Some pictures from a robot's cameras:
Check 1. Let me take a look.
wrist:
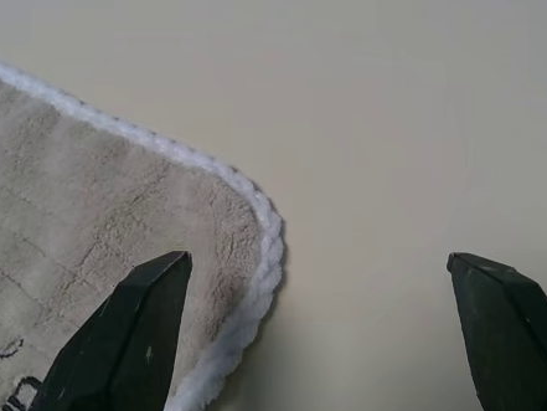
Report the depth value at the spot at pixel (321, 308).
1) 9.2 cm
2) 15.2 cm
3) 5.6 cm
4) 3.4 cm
2) 15.2 cm

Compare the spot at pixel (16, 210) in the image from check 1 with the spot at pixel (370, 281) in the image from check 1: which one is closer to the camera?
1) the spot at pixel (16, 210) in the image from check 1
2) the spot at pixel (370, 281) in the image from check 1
2) the spot at pixel (370, 281) in the image from check 1

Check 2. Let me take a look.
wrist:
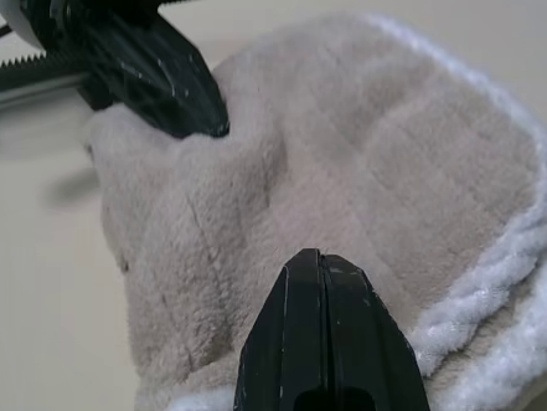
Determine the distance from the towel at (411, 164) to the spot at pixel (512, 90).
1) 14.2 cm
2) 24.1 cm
1) 14.2 cm

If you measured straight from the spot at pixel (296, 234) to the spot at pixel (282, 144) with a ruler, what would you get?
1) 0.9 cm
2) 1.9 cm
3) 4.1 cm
3) 4.1 cm

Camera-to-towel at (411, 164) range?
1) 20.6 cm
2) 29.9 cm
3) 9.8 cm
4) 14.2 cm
4) 14.2 cm

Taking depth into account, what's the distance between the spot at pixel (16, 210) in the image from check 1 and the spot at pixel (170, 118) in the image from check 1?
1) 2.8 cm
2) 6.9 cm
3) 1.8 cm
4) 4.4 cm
2) 6.9 cm

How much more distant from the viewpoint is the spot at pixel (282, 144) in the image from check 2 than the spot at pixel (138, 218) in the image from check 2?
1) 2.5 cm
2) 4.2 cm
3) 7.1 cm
1) 2.5 cm

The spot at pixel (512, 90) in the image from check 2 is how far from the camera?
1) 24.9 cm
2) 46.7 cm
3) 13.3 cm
1) 24.9 cm

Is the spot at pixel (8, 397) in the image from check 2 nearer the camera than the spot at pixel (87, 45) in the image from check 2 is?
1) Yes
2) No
1) Yes

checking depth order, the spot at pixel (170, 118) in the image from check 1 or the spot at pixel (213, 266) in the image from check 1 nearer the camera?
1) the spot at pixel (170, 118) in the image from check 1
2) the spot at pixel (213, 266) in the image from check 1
2) the spot at pixel (213, 266) in the image from check 1

